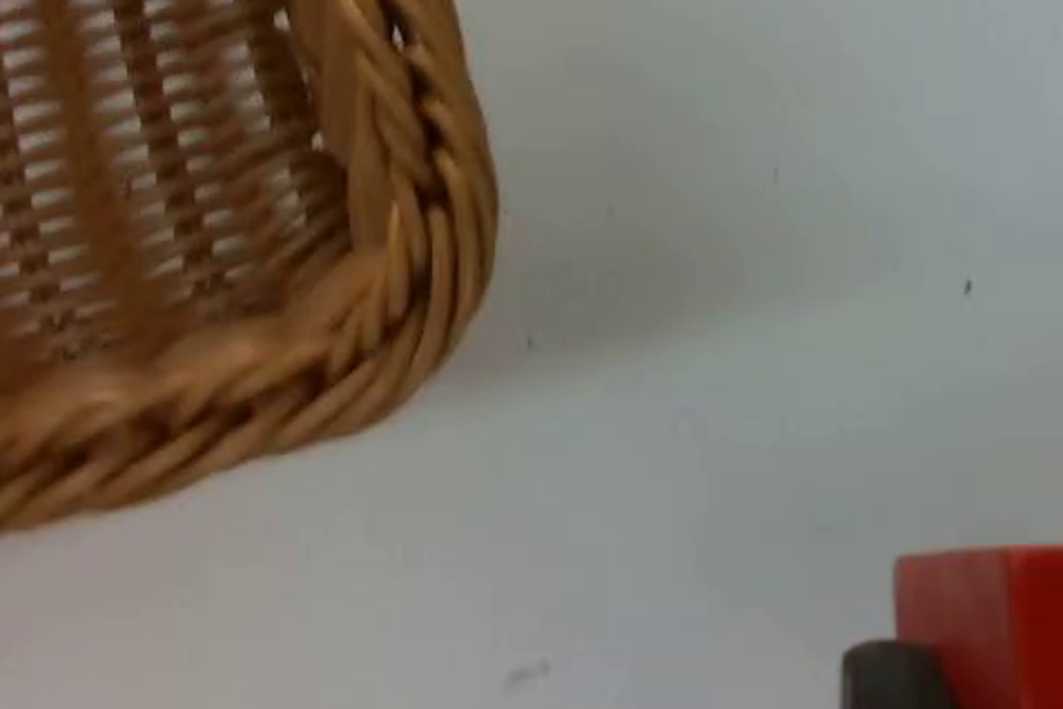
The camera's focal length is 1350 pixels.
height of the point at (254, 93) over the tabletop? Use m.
It's 0.017 m up.
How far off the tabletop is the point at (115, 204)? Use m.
It's 0.019 m up.
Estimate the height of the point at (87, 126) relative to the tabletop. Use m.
Its height is 0.018 m.
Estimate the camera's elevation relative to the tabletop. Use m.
It's 0.396 m up.
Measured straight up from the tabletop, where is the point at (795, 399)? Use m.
Its height is 0.000 m.
